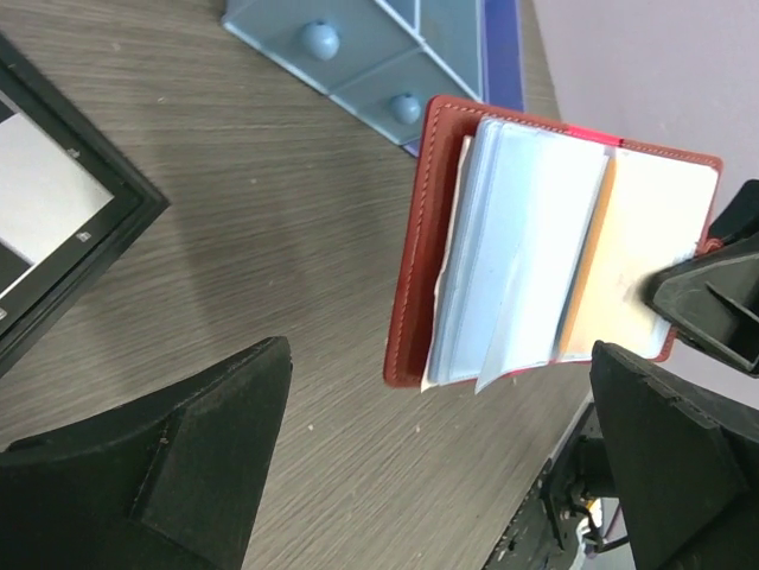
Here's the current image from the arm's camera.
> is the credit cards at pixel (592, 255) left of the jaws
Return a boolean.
false
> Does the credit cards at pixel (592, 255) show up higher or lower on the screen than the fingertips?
higher
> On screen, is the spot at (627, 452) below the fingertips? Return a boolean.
true
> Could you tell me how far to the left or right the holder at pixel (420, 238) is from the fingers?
left: 0.006 m
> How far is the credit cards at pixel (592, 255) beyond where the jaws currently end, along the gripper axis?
~0.062 m
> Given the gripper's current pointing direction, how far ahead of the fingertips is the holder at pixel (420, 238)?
~0.040 m
